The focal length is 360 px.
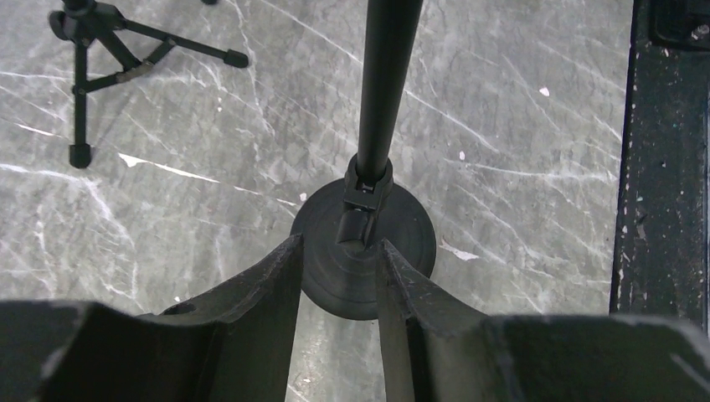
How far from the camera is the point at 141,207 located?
12.19 inches

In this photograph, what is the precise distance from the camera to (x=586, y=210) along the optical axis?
0.299m

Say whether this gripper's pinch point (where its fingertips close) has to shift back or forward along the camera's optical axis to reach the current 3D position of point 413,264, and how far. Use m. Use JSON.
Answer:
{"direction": "forward", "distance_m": 0.126}

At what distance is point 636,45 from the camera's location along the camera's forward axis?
1.151ft

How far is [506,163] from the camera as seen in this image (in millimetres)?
314

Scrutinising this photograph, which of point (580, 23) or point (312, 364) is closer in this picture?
point (312, 364)

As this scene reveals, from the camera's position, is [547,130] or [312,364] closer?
[312,364]

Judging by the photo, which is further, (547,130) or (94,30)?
(547,130)

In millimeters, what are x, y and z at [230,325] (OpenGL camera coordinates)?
(-21, -21, -62)

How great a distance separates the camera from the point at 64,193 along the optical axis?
316 mm

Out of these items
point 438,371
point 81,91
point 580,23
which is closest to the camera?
point 438,371

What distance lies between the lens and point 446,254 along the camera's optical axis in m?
0.290

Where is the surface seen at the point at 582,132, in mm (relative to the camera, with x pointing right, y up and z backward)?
(205, 63, -322)

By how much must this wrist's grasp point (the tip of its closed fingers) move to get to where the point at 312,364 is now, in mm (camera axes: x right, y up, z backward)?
(-24, -102, -116)

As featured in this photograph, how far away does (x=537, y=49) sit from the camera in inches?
13.90

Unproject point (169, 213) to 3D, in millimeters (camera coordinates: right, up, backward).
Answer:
(-158, -8, -307)

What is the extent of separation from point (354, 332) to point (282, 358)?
0.570 feet

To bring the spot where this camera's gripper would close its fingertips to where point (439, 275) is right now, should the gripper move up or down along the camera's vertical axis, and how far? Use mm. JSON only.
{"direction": "down", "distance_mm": 40}

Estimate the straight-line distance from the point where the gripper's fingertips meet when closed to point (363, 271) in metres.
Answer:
0.132

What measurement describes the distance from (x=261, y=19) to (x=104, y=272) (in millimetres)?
282

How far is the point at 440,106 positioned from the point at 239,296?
29.5 centimetres

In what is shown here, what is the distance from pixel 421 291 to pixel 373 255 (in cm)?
18.9

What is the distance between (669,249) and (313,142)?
0.304m

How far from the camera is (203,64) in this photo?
1.173 ft

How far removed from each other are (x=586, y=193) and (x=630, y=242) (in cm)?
5.0

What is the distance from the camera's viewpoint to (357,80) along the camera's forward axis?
34.6 centimetres

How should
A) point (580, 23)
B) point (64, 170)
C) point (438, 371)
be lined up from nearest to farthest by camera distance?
1. point (438, 371)
2. point (64, 170)
3. point (580, 23)
